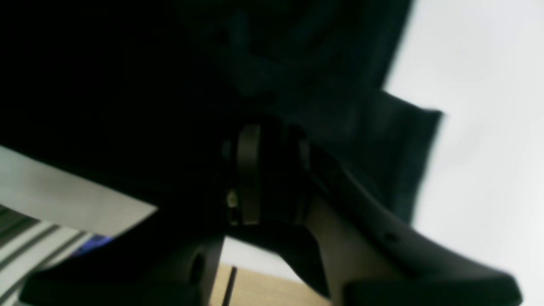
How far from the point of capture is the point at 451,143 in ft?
0.546

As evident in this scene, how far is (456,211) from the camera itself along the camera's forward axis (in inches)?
7.03

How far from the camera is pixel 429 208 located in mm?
176

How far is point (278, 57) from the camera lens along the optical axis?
13.6 cm

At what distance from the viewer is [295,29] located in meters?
0.143

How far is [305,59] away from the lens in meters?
0.141

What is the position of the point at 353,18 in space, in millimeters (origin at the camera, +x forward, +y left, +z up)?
(146, -51, 85)

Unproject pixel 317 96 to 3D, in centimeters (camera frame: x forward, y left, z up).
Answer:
(13.6, -2.6, 3.3)

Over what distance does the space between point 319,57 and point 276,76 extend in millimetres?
33

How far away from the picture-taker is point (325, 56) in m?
0.147

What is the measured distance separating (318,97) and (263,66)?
0.037 m

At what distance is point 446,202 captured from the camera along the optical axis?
0.578ft

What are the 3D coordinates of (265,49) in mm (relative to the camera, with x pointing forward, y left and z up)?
(135, 4, 60)

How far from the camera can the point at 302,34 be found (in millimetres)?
144
